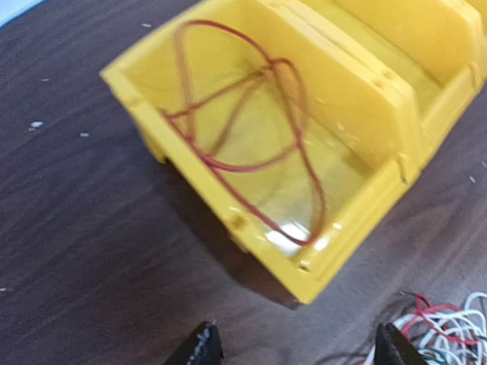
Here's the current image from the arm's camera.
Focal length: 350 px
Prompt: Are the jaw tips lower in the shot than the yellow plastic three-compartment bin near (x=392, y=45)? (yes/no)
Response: yes

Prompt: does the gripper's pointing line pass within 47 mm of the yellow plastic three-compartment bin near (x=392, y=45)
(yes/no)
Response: no

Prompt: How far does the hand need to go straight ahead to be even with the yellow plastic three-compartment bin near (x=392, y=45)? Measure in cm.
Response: 26.9

